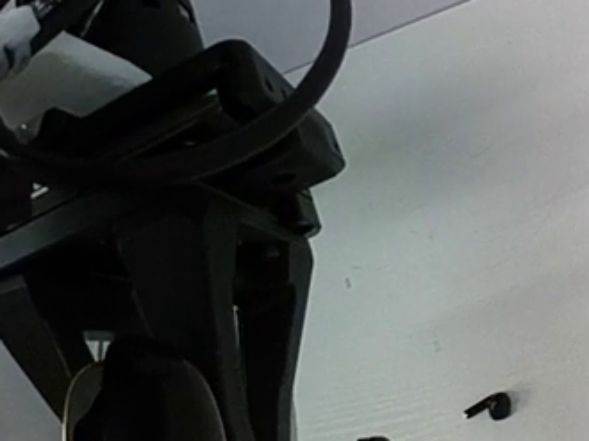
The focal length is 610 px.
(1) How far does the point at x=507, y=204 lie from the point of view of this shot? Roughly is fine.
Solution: Depth: 45 centimeters.
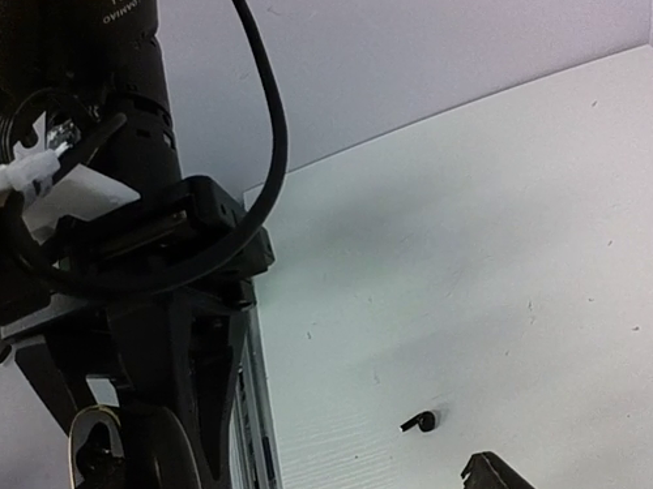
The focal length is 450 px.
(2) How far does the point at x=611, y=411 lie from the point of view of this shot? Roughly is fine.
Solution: Depth: 31 centimeters.
